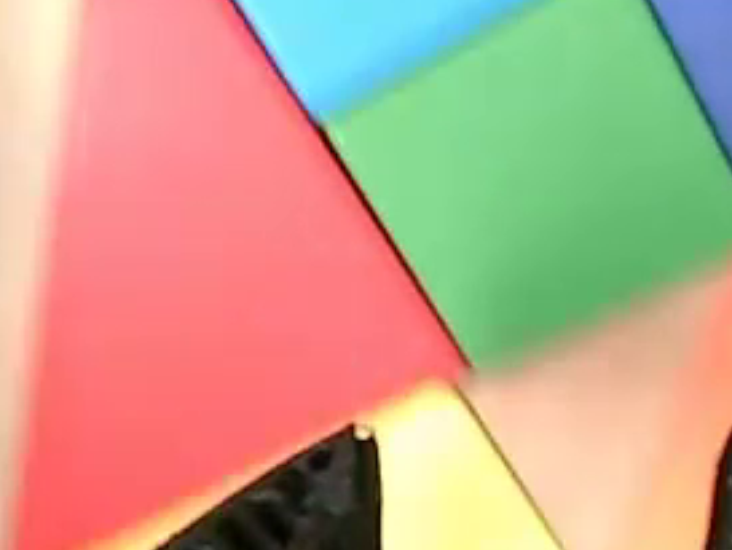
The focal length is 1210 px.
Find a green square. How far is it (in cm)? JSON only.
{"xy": [548, 178], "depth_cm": 14.0}
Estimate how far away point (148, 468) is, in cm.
15.8
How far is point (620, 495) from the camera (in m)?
0.15
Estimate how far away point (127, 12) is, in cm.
13.3
